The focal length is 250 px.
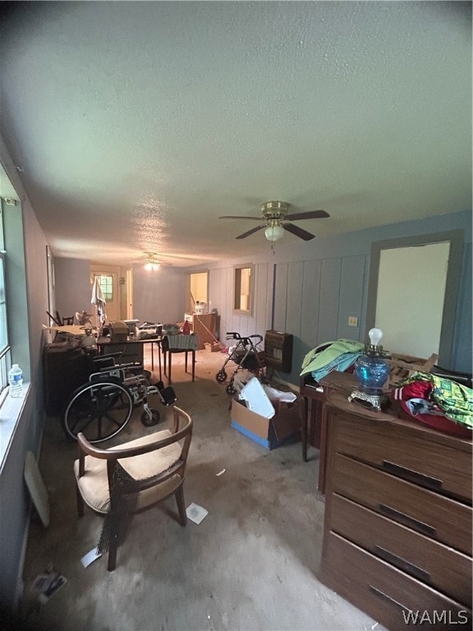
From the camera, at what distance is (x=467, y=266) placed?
7.70 feet

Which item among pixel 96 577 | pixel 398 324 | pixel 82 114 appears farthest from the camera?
pixel 398 324

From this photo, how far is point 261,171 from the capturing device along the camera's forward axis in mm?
1591

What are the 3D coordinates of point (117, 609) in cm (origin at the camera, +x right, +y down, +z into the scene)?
(-56, 139, 120)

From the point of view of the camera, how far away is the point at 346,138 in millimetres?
1229

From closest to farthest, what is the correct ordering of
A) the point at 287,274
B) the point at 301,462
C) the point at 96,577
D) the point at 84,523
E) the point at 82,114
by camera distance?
1. the point at 82,114
2. the point at 96,577
3. the point at 84,523
4. the point at 301,462
5. the point at 287,274

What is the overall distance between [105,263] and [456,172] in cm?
839

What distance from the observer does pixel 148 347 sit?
6.54 metres

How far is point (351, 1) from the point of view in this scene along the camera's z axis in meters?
0.64

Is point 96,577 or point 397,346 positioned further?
point 397,346

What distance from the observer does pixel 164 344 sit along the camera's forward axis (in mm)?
3916

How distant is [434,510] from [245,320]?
4.59m

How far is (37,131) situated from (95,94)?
0.49 meters

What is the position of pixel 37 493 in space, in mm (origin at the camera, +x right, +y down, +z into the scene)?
(-1281, 1143, 1621)

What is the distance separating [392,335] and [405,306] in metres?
0.36

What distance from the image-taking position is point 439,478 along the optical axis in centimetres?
97

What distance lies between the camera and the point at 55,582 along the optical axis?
4.25ft

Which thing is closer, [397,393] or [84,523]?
[397,393]

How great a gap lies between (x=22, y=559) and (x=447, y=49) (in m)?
2.87

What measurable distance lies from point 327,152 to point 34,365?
2.58 meters

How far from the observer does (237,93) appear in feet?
3.14

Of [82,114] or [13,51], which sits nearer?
[13,51]

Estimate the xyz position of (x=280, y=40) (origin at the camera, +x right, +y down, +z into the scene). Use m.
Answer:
(0.13, -0.81, 0.74)
